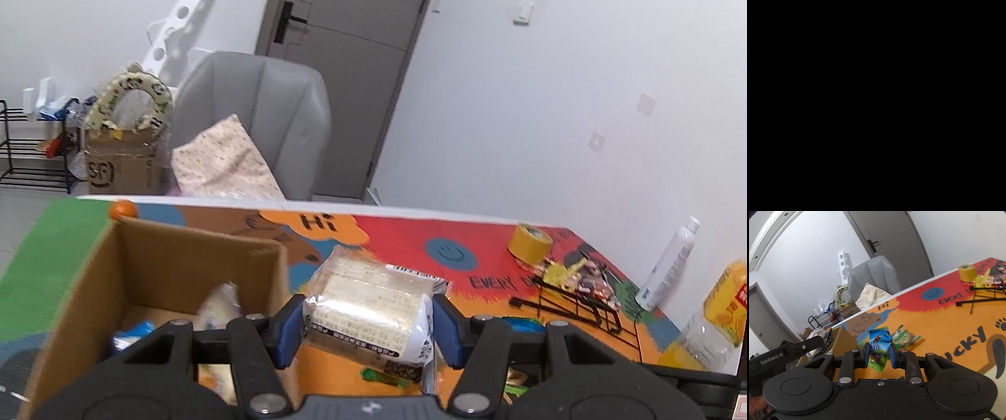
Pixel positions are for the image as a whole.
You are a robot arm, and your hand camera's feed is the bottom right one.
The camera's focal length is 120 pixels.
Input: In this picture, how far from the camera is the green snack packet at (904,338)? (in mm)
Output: 302 mm
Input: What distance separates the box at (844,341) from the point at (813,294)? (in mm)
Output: 2113 mm
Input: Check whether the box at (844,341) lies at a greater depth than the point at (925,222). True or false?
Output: False
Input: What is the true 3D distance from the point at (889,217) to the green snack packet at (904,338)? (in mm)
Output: 1913 mm
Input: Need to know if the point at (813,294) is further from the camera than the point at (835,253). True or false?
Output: True
